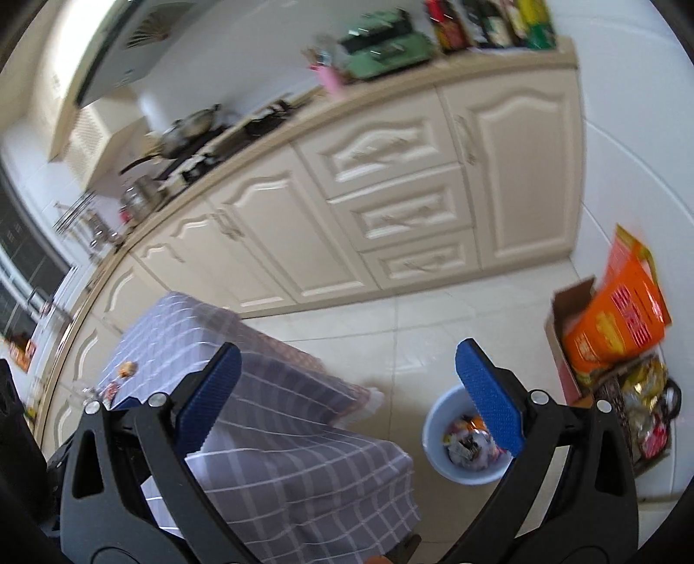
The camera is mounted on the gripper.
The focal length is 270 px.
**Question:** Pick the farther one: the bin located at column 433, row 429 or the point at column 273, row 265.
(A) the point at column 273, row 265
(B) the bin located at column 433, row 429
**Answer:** A

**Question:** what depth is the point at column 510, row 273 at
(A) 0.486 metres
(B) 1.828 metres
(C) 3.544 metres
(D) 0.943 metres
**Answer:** D

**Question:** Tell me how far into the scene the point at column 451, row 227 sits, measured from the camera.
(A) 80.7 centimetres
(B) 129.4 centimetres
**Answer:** A

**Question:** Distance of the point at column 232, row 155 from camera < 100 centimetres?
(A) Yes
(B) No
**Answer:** A

